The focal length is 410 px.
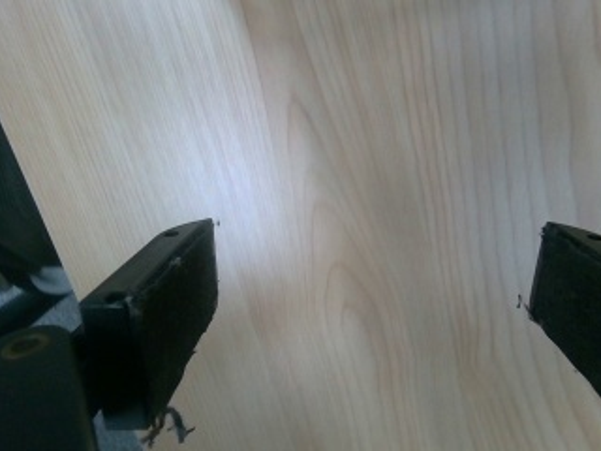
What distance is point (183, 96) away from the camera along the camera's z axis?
177mm

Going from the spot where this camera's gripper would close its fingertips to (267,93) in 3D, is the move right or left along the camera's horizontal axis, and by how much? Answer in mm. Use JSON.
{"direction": "left", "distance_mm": 32}

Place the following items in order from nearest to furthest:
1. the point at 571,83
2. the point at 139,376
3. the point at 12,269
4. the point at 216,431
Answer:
1. the point at 139,376
2. the point at 571,83
3. the point at 216,431
4. the point at 12,269

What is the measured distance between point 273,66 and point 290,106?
0.056 ft

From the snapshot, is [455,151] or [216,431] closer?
[455,151]

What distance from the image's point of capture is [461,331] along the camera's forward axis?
0.19 meters

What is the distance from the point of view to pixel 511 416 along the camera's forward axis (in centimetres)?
20.1

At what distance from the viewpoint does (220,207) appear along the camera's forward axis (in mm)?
187

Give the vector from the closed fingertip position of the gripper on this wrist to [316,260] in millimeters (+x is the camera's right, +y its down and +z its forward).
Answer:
(-10, 10, 78)

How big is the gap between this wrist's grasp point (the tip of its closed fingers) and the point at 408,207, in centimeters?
7.6

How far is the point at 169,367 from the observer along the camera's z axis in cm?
7.6

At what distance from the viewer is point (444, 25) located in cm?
16.1

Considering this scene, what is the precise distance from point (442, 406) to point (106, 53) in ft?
0.74

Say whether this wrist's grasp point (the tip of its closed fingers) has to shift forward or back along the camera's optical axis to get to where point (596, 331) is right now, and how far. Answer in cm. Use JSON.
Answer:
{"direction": "back", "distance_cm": 4.0}

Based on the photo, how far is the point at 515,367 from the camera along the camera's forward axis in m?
0.20

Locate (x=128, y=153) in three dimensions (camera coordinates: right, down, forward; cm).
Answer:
(-7.5, -3.2, 18.5)

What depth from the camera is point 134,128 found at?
0.598 feet

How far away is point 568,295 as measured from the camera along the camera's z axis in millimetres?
78

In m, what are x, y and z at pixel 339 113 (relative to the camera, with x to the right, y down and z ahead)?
(0.017, -0.048, 0.173)

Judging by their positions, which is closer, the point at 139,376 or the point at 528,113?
the point at 139,376

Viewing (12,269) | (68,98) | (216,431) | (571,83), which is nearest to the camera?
(571,83)

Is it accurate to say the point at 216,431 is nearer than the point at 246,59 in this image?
No

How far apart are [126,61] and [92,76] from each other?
0.053 ft

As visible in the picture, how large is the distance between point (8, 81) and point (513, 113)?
21.5 centimetres

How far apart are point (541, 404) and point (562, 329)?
15.4cm

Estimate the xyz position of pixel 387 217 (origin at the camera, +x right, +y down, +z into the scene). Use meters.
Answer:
(0.040, -0.004, 0.182)

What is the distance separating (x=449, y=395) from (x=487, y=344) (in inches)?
1.30
